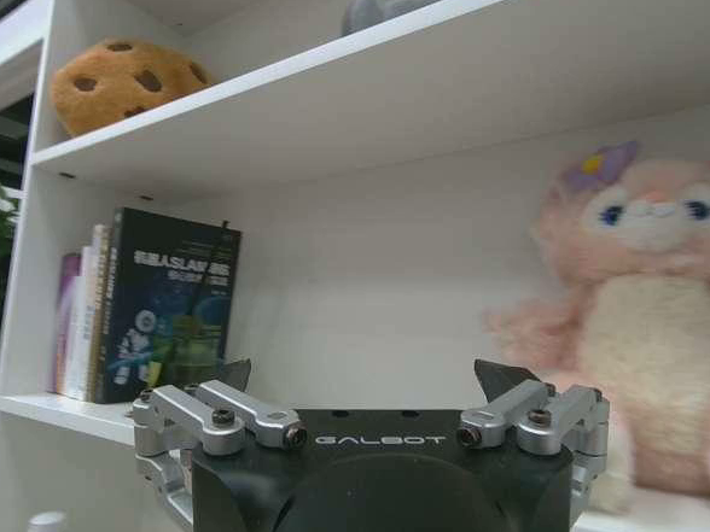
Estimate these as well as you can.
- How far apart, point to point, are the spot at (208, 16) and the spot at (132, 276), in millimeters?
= 516
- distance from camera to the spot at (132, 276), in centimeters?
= 62.3
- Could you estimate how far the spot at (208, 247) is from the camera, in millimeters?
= 712
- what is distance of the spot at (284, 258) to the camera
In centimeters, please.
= 70.1
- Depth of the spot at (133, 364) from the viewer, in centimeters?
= 61.8
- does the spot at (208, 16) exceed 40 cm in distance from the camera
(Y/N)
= Y
